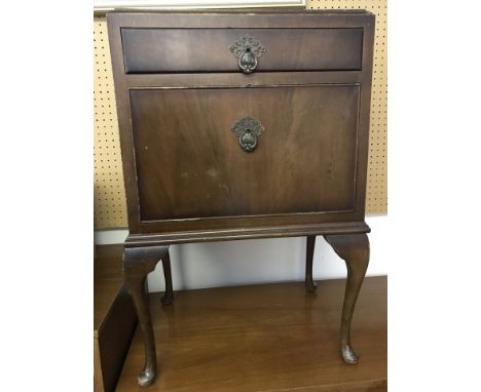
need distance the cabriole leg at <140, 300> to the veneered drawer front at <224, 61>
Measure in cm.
46.9 centimeters.
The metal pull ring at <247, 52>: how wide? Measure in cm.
5.7 centimeters.
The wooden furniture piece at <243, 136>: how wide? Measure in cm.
45.0 centimeters.
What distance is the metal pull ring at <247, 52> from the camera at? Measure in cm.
74.9 centimeters.
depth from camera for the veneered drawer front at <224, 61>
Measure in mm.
749 millimeters.
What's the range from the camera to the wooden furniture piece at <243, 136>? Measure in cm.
78.2 centimeters.
